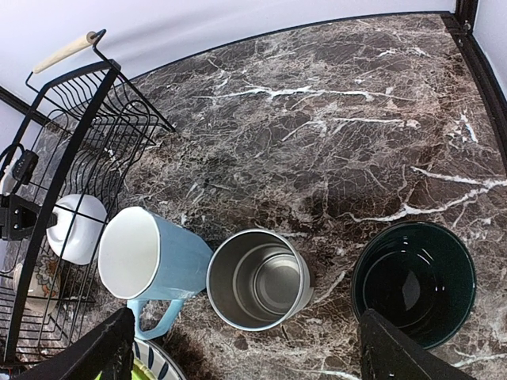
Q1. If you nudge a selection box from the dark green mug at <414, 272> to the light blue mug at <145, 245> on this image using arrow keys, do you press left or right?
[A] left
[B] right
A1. [A]

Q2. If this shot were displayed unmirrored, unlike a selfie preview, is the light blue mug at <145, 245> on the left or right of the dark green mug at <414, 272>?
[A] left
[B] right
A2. [A]

